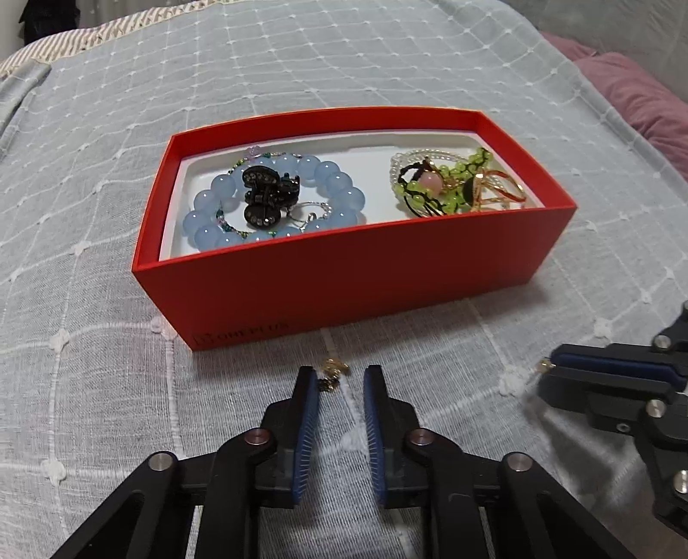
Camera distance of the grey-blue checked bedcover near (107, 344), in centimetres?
The depth is 11.9 centimetres.
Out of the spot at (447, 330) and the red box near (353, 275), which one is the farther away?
The spot at (447, 330), it's more distant.
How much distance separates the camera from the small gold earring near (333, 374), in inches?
I'd say 4.8 inches.
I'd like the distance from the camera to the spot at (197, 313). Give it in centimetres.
I'd say 10.5 centimetres.
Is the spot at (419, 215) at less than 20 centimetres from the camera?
yes
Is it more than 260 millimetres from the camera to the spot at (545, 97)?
yes
